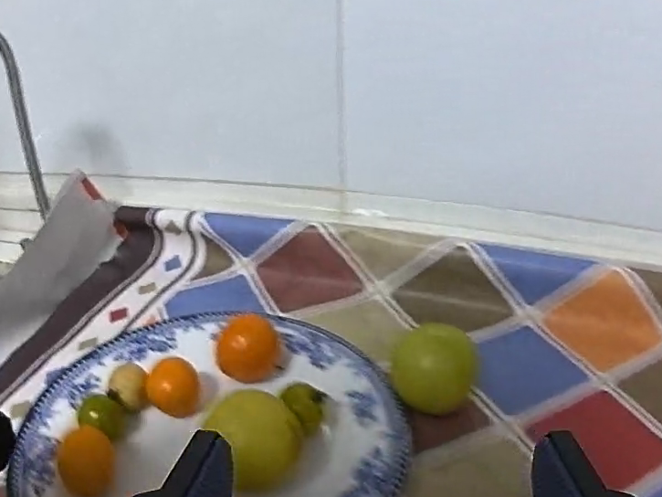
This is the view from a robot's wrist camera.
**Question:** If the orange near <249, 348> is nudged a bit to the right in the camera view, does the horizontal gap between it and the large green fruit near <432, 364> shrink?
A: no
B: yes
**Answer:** B

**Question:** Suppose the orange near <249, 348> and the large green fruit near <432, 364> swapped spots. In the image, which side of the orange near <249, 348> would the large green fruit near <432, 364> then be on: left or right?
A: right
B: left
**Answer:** B

